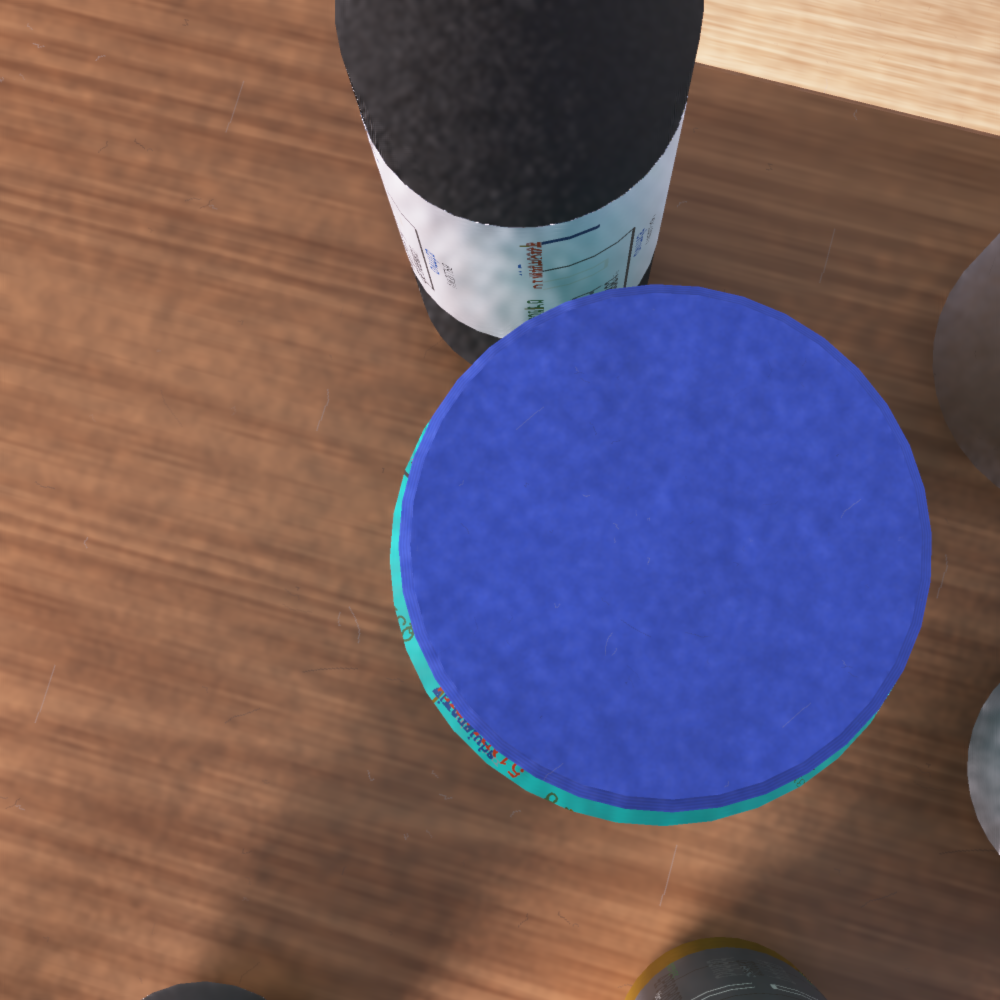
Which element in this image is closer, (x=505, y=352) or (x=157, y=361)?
(x=505, y=352)

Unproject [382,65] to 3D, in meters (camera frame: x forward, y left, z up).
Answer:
(0.209, 0.018, 0.067)

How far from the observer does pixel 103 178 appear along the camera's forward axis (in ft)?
1.204

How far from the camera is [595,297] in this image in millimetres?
212

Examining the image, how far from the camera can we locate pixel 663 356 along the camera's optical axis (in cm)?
20.9

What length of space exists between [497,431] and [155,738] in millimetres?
175

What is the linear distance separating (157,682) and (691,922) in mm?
145

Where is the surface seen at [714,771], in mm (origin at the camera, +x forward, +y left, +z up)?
(200, -31, -40)

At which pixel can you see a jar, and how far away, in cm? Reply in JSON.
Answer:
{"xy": [661, 555], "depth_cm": 20.5}

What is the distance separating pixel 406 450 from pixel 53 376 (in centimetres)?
9.6

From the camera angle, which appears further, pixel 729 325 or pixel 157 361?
pixel 157 361

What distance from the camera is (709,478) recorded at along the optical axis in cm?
20.6

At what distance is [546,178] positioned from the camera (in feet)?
0.717

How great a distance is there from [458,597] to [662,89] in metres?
0.086

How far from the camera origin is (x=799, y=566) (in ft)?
0.668

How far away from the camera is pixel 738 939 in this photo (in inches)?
12.96

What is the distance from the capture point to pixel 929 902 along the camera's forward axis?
1.084 ft

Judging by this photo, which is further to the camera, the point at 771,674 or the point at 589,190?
the point at 589,190
